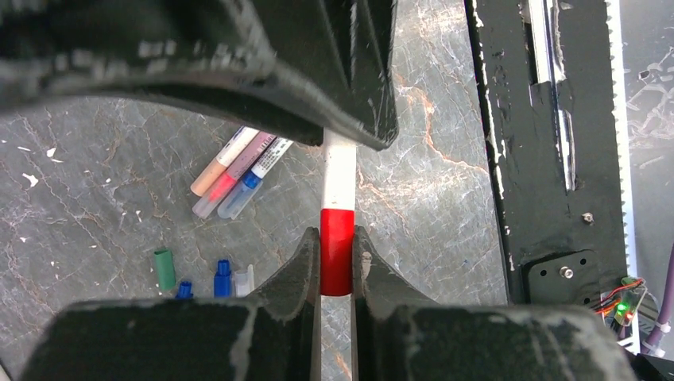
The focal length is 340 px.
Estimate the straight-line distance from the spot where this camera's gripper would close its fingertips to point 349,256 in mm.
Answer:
43

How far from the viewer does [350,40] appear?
10.3 centimetres

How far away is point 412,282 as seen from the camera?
0.303 meters

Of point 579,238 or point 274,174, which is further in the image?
point 579,238

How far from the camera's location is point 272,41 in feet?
0.229

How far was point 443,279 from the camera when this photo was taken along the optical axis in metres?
0.306

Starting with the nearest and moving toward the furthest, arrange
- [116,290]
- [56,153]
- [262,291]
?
1. [262,291]
2. [56,153]
3. [116,290]

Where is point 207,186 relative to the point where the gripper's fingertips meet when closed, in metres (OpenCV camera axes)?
(-0.100, -0.023, 0.109)

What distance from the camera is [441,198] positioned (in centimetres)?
29.4

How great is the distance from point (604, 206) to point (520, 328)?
35.8cm

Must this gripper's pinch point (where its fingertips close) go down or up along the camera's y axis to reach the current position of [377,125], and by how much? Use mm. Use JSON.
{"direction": "up", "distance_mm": 43}

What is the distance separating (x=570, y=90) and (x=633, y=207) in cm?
13.0

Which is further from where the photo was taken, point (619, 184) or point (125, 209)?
point (619, 184)

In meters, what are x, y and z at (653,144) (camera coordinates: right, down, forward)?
(0.283, -0.043, 0.309)

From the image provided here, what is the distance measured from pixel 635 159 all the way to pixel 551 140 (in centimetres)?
8.6

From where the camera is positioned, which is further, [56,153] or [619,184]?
[619,184]

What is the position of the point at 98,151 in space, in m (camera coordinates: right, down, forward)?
(-0.181, -0.030, 0.252)

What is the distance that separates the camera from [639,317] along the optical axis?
0.340 metres

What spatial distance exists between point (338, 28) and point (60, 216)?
0.888 ft

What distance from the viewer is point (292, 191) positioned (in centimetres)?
27.6

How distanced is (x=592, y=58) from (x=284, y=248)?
30.5 centimetres

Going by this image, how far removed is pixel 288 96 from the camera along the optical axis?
3.28 inches

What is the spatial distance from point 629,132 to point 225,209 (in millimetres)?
356

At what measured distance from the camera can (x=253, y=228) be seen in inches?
10.89

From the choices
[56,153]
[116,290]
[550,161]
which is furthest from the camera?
[550,161]

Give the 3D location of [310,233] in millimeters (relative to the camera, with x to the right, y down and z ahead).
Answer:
(-12, 16, 129)

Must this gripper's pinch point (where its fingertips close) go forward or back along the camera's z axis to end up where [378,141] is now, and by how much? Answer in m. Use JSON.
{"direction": "back", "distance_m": 0.019}
